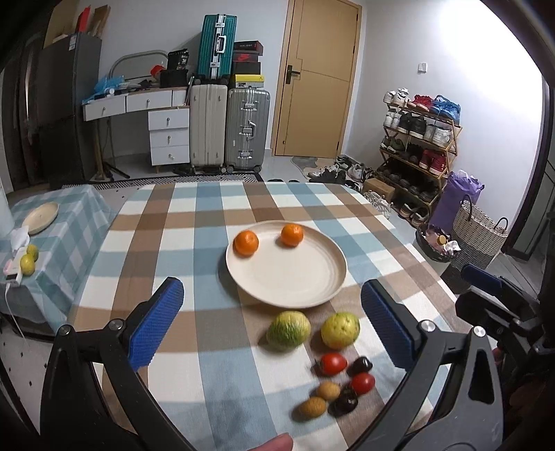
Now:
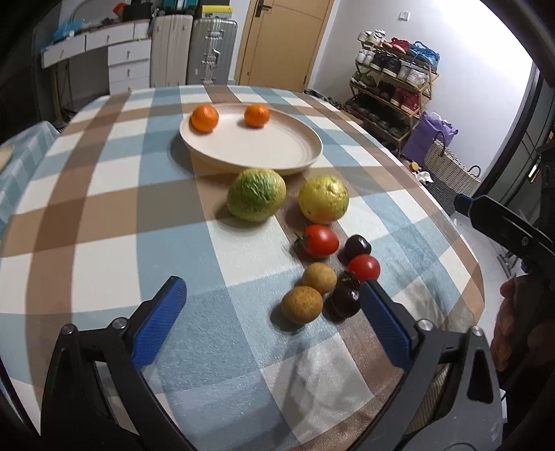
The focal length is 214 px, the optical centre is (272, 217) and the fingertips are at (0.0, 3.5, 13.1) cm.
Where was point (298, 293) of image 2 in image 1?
[310, 402]
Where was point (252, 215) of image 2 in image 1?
[284, 347]
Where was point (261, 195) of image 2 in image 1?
[291, 338]
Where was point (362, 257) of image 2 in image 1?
[362, 375]
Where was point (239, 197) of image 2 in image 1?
[275, 337]
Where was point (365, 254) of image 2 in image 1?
[366, 372]
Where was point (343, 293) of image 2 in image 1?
[343, 400]
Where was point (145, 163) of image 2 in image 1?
[198, 287]
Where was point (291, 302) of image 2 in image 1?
[306, 407]
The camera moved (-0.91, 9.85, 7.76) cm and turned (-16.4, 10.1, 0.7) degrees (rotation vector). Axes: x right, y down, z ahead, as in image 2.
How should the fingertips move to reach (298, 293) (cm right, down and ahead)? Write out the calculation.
Same point in image 1: (310, 402)
Lens distortion: too large to triangulate
Depth ≈ 15.1 cm
Right of the camera ≈ 1.9 cm
Down from the camera ≈ 5.7 cm
From the fingertips = (right, down, depth) − fingertips = (1.9, 5.7, 15.1) − (0.0, 3.5, 13.1) = (1.9, 2.2, 2.0) cm
If I closed now, would that point be between the fingertips? no
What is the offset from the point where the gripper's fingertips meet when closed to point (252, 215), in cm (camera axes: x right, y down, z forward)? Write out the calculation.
Same point in image 1: (284, 347)
Lens distortion: too large to triangulate
Depth ≈ 20.1 cm
Right of the camera = (x − centre x) × depth ÷ focal length = (252 − 272) × 20.1 ÷ 214 = -1.9 cm
Down from the camera = (y − centre y) × depth ÷ focal length = (215 − 217) × 20.1 ÷ 214 = -0.2 cm
From the fingertips = (right, down, depth) − fingertips = (-1.9, -0.2, 20.1) − (0.0, 3.5, 13.1) = (-1.9, -3.7, 7.0) cm
If I closed now, would that point be between the fingertips? no
